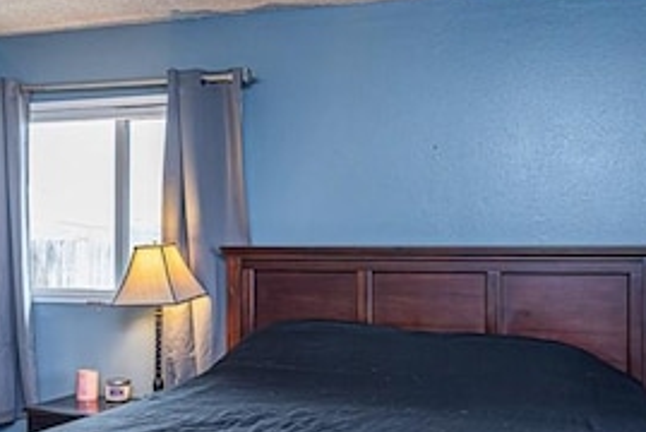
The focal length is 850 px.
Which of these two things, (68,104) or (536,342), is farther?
(68,104)

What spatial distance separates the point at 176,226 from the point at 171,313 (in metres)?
0.38

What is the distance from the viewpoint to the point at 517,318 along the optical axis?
331 cm

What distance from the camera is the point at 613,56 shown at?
3.40m

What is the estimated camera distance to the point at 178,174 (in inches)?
147

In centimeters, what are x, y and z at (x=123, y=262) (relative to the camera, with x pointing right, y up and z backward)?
(-96, -22, -400)

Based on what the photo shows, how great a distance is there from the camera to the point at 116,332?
154 inches

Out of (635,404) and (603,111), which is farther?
(603,111)

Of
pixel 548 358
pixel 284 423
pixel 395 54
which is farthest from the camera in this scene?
pixel 395 54

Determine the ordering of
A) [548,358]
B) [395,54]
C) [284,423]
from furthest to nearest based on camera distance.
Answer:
1. [395,54]
2. [548,358]
3. [284,423]

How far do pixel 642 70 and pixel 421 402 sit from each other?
159 centimetres

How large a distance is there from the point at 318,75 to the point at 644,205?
1416mm

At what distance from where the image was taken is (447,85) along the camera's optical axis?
356cm

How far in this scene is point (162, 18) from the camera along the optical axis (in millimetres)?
3862

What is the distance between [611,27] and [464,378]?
1.49m

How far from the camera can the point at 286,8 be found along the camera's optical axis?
12.2 ft

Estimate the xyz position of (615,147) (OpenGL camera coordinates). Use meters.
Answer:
(1.11, 0.26, -3.38)

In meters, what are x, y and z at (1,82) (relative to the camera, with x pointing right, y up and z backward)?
(-1.54, 0.63, -3.98)

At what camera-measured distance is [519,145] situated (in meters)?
3.47

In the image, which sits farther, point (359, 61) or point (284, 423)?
point (359, 61)

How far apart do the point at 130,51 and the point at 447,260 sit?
1.78 m

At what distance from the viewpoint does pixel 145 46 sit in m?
3.95

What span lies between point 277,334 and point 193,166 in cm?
87
